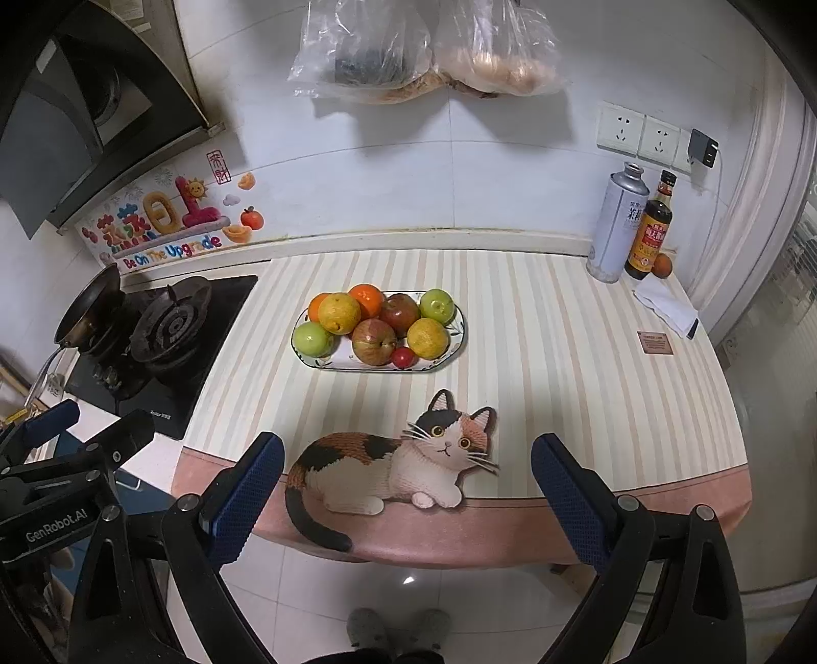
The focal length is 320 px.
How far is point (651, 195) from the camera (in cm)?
42.9
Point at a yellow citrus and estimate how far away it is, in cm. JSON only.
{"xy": [338, 313], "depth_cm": 43.1}
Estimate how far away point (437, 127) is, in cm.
43.3
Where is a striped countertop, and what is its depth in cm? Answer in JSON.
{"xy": [562, 368], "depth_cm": 43.9}
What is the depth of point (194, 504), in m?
0.067
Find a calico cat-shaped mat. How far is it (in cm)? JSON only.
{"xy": [388, 468], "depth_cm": 38.3}
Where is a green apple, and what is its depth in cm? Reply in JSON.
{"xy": [312, 338], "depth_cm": 45.4}
